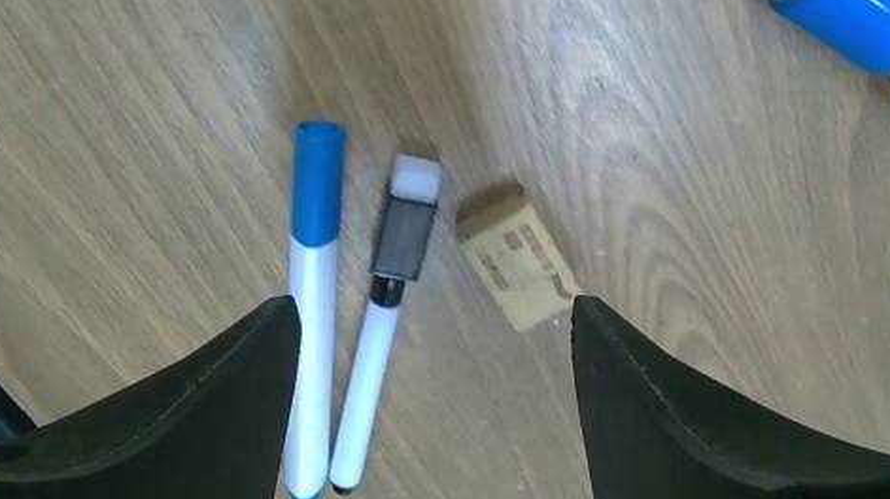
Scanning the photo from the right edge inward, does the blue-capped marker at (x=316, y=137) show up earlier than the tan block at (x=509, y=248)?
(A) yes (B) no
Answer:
(B)
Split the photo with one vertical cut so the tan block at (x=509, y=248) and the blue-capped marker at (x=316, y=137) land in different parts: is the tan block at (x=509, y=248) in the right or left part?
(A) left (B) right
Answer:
(B)
